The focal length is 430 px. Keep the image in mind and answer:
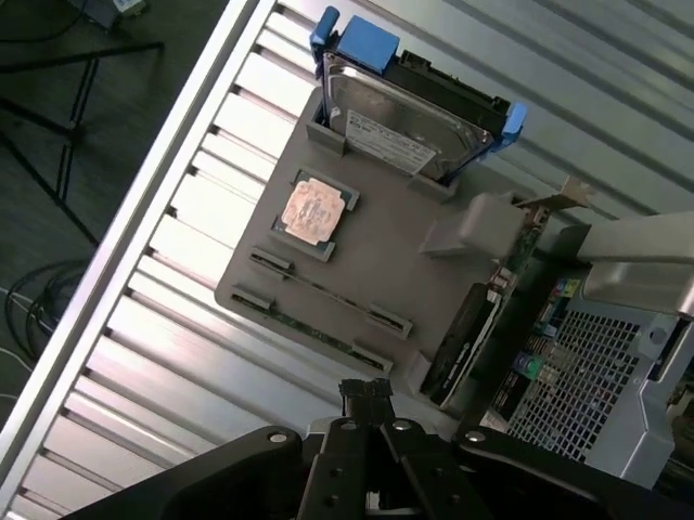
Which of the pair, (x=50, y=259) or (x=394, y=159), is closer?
(x=394, y=159)

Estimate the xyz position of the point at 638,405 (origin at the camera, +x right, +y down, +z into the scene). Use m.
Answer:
(0.152, 0.073, 0.219)

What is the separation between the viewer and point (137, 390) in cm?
37.3

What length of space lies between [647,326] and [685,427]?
0.21 m

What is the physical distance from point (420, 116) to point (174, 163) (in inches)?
9.31

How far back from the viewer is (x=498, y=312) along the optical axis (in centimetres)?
29.3

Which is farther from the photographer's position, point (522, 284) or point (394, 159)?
point (522, 284)

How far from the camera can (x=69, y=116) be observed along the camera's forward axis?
46.32 inches

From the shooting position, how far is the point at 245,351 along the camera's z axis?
0.37 meters

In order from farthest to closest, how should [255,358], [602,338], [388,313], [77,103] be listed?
[77,103], [255,358], [388,313], [602,338]

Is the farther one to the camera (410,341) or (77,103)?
(77,103)

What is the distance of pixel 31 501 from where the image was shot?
0.37 meters

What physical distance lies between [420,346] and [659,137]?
0.933ft

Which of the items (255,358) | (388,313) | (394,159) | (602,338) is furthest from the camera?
(255,358)

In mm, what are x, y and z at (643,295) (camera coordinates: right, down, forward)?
(179, 18, 254)

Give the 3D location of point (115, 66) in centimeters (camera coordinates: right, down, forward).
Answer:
(-64.8, -56.0, 118.8)

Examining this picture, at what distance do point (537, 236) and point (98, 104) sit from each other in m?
1.30

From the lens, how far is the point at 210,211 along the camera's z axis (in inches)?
14.63

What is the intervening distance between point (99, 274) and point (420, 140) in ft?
0.97

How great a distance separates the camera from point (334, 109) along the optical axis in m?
0.28

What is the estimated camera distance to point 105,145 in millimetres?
1188

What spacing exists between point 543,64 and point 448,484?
0.40 meters

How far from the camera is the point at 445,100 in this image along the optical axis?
218 millimetres
